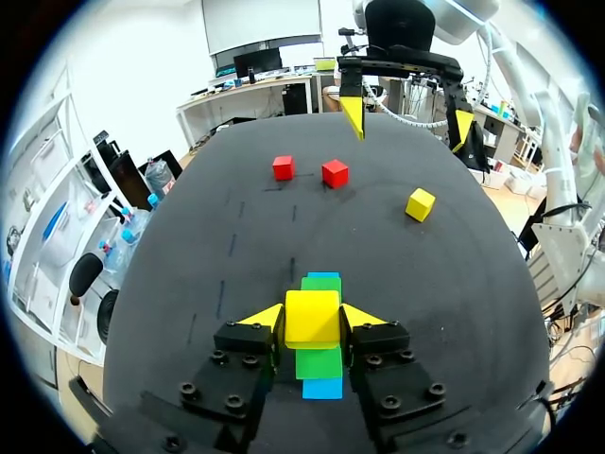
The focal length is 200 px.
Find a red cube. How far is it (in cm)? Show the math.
Pixel: (335, 172)
Edges: (322, 174), (348, 174)
Size in the image = 348 - 322 = 26 px
Real size ≈ 4.0 cm
Distance from the camera = focal length · real size / size in the image = 200 · 4.0 / 26 = 30.8 cm
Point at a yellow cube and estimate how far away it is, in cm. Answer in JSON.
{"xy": [312, 309], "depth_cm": 10.9}
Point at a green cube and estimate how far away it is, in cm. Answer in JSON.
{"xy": [316, 364], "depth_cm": 10.8}
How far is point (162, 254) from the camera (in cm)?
25.0
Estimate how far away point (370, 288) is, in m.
0.202
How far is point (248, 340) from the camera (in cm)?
6.9
